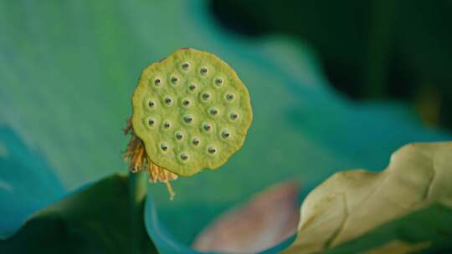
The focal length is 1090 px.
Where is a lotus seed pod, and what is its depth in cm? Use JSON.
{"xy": [187, 115], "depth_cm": 75.2}
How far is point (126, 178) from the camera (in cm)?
81.5
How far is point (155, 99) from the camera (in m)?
0.746
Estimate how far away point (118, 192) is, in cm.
83.2
